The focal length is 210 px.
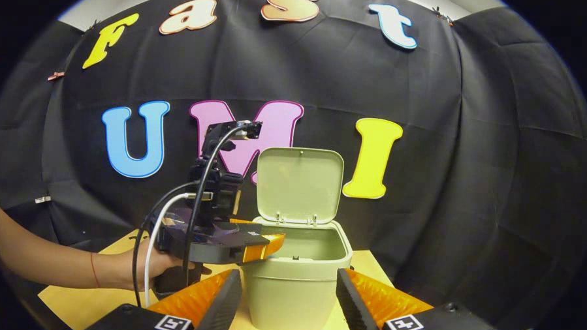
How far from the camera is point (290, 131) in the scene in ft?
1.959

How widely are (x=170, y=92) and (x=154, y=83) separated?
85mm

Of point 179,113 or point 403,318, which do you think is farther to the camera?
point 179,113

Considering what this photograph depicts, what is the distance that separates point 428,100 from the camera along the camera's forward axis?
0.577 meters

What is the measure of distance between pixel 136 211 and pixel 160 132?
41.3cm

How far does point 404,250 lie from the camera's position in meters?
0.705

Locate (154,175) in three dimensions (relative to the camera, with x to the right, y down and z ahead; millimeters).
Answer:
(-485, 28, 619)

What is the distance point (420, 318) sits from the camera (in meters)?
0.054

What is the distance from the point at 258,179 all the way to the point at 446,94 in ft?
2.375

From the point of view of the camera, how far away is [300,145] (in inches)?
24.01

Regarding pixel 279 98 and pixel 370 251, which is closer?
pixel 279 98

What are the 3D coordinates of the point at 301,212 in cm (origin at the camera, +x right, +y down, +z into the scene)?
(2.0, 12.3, 46.7)

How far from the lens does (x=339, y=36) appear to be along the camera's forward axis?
0.540 meters

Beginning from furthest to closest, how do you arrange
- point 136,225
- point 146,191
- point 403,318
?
point 136,225 → point 146,191 → point 403,318

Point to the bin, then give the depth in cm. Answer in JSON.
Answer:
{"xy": [296, 289], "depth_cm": 29.4}

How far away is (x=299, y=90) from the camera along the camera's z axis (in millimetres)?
575

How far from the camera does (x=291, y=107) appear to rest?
581 mm

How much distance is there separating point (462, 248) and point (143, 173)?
1.160m
